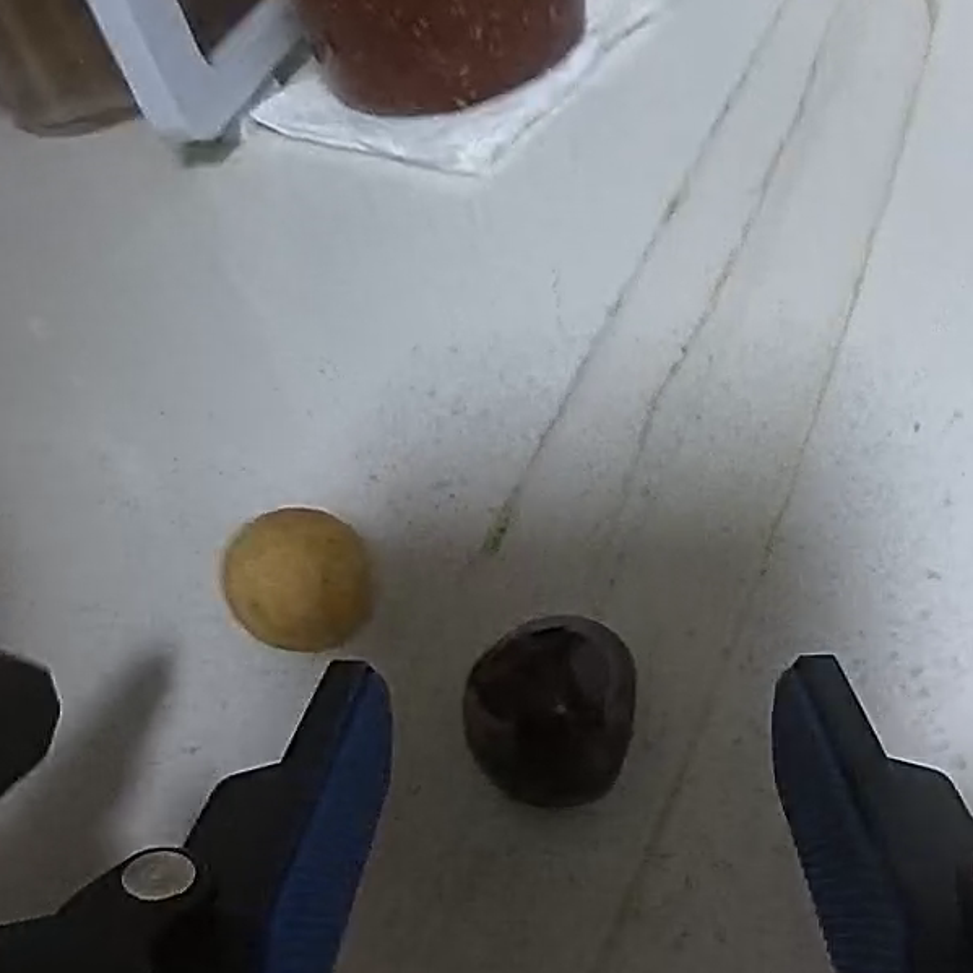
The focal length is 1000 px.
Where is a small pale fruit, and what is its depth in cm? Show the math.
Position in the image: (298, 580)
Endpoints: (297, 507), (297, 650)
Size in the image = 650 - 507 = 143 px
Physical size ≈ 2.5 cm
Distance = focal length × physical size / size in the image = 1000 × 2.5 / 143 = 17.5 cm
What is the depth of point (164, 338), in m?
0.24
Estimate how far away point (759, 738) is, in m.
0.15
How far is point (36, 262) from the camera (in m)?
0.29
